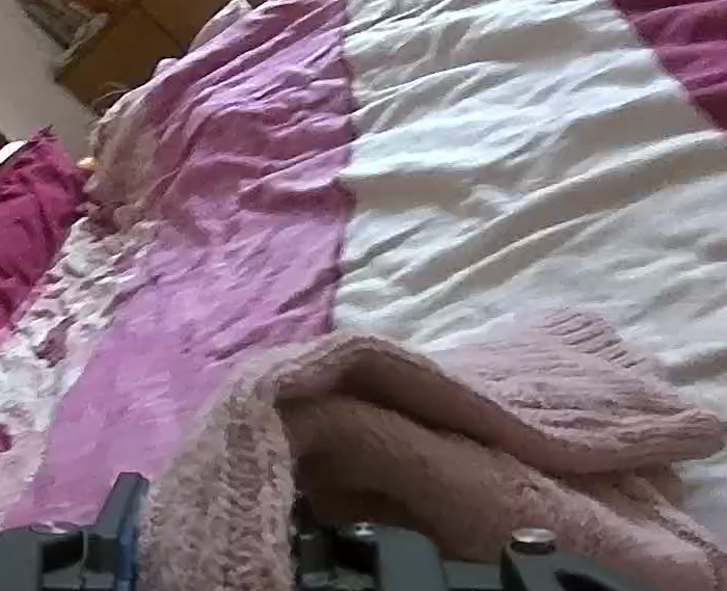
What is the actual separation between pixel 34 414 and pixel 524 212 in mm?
712

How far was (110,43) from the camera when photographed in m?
2.404

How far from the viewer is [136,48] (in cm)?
239.2

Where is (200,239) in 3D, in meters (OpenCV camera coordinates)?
(-0.189, -0.066, 0.896)

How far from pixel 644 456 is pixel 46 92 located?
102.34 inches

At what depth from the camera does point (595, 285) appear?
0.382m

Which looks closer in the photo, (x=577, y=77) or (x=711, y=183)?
(x=711, y=183)

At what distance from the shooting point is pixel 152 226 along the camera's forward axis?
111.4 cm

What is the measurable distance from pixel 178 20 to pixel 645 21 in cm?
209.5

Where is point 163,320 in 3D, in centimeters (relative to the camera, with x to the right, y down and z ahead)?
(-21.0, 2.6, 80.0)

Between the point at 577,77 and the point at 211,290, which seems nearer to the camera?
the point at 577,77

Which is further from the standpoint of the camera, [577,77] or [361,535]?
[577,77]

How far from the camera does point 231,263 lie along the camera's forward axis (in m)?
0.788

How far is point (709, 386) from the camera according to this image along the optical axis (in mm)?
292

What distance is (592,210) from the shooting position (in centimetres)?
41.9

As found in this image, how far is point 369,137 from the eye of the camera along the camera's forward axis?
0.731 meters

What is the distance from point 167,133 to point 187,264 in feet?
1.284

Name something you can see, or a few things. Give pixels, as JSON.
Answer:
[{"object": "sweater", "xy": [222, 534]}]
